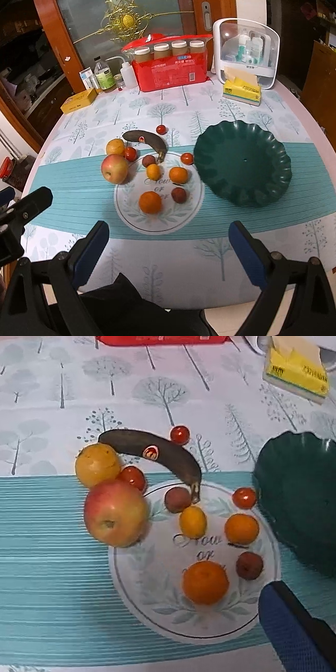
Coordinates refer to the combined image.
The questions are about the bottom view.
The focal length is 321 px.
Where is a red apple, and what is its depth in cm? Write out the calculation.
Pixel: (116, 510)
Opposite edges: (101, 482), (131, 545)
Span in pixels = √((131 − 101)² + (545 − 482)²) = 70 px
Real span ≈ 7.2 cm
Distance from the camera = focal length × real span ÷ span in pixels = 321 × 7.2 ÷ 70 = 33.0 cm
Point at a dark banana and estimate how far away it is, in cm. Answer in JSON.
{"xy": [154, 456], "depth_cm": 40.6}
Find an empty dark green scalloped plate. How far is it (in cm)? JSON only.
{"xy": [325, 505], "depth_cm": 39.2}
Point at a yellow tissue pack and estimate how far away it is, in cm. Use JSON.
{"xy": [295, 370], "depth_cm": 51.7}
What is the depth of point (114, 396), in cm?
50.1
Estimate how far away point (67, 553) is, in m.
0.343
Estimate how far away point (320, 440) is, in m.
0.441
